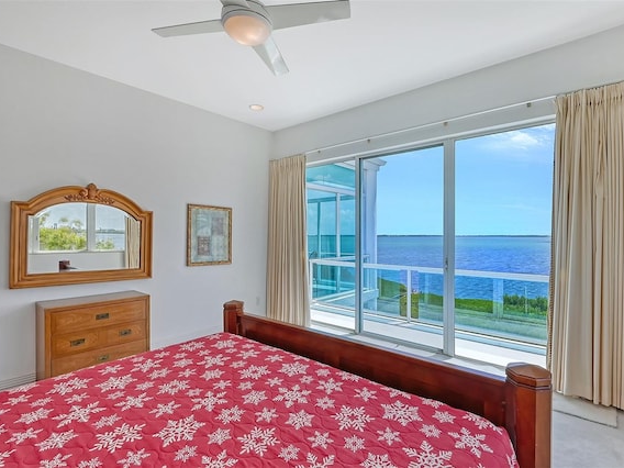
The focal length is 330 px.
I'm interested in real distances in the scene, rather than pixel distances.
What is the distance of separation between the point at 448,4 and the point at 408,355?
2.16m

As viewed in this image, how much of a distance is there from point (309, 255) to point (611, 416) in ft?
10.9

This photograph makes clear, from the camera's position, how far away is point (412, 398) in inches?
55.1

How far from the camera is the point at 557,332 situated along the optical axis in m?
2.53

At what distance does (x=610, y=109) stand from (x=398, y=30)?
5.34 ft

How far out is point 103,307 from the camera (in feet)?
9.38

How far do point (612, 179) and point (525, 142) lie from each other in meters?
0.80

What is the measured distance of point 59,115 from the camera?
2967 millimetres

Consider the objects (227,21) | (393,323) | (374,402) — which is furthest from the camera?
(393,323)

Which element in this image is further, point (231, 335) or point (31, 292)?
point (31, 292)

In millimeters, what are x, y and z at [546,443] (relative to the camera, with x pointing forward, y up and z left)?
(1141, -732, -821)

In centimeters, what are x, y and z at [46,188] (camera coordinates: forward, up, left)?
(291, 39, 230)

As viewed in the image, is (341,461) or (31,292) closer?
(341,461)

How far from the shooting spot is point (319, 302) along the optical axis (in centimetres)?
476

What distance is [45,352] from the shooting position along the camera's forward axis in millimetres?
2579

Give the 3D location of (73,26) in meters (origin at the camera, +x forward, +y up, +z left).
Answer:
(2.40, 1.48, 1.71)

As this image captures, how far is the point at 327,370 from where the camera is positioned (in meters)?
1.70

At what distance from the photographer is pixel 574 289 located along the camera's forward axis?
246 centimetres

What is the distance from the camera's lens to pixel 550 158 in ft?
9.11

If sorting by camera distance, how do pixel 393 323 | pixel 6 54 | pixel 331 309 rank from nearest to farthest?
pixel 6 54 < pixel 393 323 < pixel 331 309

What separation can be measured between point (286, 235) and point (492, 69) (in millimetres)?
2891

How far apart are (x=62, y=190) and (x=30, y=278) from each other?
0.78m

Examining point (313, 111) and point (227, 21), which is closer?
point (227, 21)
